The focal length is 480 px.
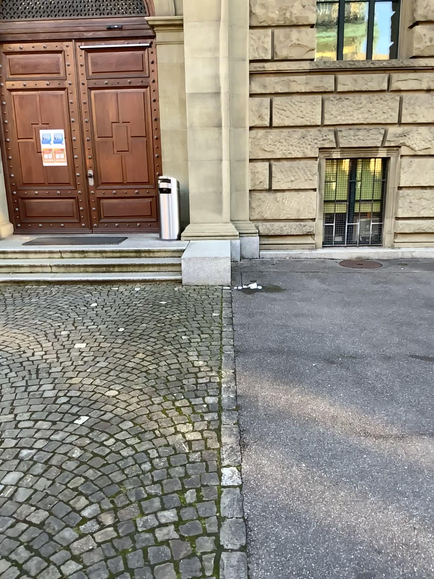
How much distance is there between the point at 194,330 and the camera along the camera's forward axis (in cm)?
471

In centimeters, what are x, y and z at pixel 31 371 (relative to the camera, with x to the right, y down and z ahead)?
(-150, 71, 390)

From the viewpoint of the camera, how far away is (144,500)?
2.40 meters

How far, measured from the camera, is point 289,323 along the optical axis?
4906 millimetres

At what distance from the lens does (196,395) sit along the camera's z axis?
11.4 feet

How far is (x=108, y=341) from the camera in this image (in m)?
4.49

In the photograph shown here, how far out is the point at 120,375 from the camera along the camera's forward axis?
3797 mm

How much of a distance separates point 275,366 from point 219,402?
748 millimetres

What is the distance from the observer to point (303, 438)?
2.89m

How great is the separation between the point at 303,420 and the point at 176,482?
3.18 feet

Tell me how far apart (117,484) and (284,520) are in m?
0.88

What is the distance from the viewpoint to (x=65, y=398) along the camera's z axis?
3.45 m

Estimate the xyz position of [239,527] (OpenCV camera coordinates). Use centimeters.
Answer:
(11, 113, 222)

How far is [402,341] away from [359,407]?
1.38 m

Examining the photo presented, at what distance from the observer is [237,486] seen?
2.49 metres

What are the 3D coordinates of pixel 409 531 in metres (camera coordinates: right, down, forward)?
(0.87, 1.12, 2.17)

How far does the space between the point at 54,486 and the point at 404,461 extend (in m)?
1.90

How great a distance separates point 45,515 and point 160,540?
606 millimetres
